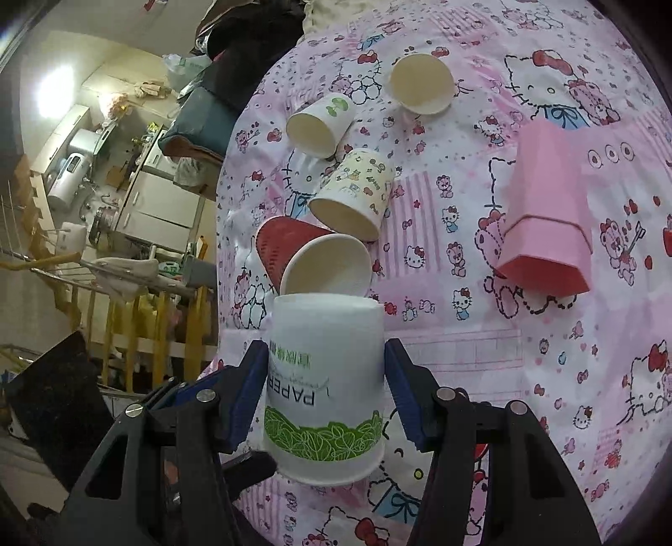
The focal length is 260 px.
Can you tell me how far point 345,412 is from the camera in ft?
0.329

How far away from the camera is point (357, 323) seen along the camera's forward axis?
0.106 metres

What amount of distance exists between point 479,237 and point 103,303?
229.0 cm

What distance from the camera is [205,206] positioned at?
7.955 ft

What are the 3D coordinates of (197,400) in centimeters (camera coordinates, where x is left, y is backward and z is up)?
(4.6, -7.7, -4.3)

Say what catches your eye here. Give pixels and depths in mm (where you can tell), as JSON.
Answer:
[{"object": "small white cup", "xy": [318, 125], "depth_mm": 260}, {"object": "patterned cup", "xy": [353, 197], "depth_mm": 203}, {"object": "plain cup", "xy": [422, 84], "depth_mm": 191}, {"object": "pink box", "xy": [546, 209]}, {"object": "green leaf band", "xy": [323, 440]}]

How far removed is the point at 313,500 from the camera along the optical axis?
190 mm

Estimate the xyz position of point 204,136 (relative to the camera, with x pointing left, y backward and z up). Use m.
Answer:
(0.252, -0.439, 0.299)

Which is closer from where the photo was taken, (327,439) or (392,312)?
(327,439)

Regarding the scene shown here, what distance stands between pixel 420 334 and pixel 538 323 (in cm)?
9.7

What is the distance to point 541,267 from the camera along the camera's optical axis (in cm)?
10.7

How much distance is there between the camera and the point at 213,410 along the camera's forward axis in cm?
7.5

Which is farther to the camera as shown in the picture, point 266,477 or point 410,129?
point 410,129

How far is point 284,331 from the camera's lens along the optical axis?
0.107 m

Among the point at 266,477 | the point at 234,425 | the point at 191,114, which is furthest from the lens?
the point at 191,114

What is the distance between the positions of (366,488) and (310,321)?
0.184 meters

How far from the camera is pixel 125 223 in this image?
1.792 metres

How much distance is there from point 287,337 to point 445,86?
276mm
